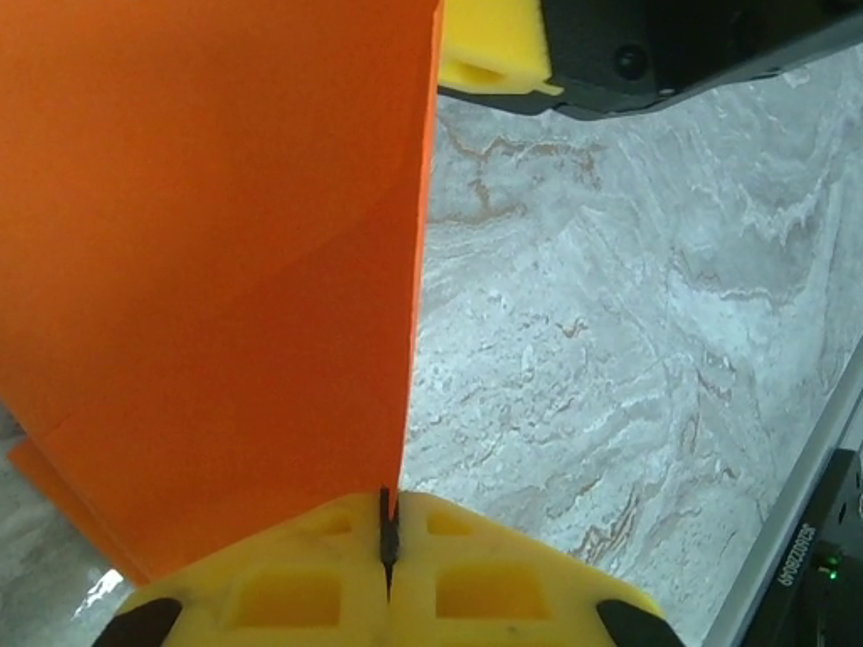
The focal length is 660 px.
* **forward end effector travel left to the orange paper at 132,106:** 2 centimeters
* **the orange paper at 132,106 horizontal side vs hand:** left
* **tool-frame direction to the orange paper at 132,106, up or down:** up
